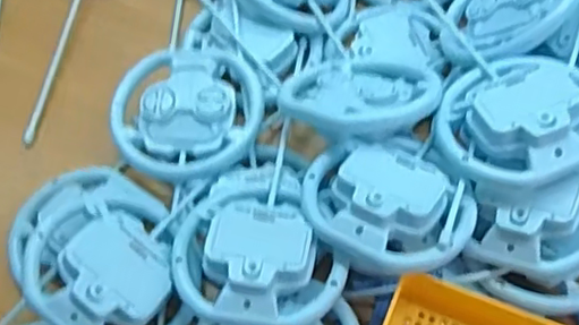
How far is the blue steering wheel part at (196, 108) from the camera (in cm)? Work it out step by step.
Endpoints: (109, 115), (263, 115)
Physical span ≈ 10.4 cm
Span in pixels = 263 − 109 = 154 px
Focal length ≈ 710 px
Distance from the camera = focal length × physical span ÷ span in pixels = 710 × 10.4 ÷ 154 = 47.9 cm
